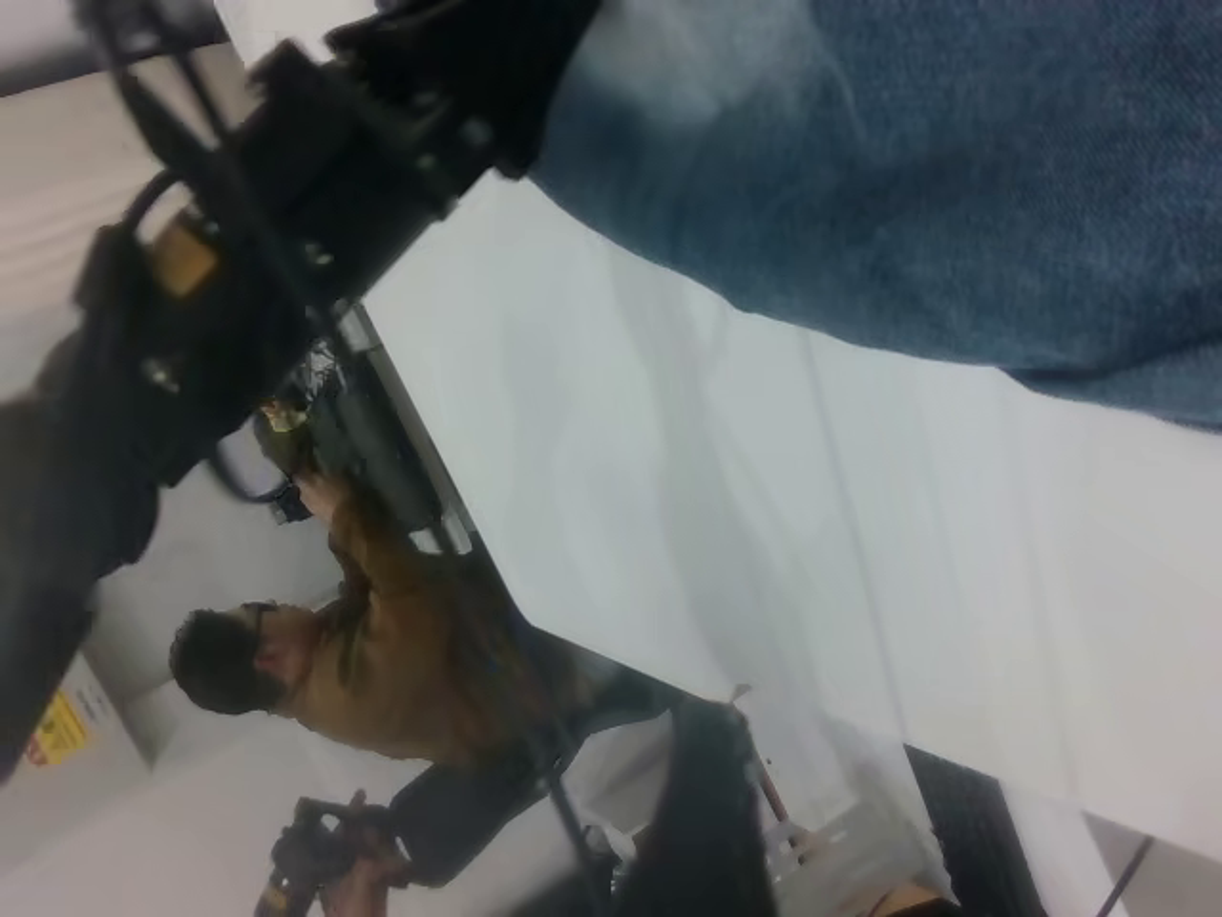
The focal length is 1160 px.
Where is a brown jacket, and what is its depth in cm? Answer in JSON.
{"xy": [417, 663], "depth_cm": 224.6}
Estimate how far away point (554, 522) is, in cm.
76.6
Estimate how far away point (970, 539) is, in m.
0.35
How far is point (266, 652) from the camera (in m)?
2.45
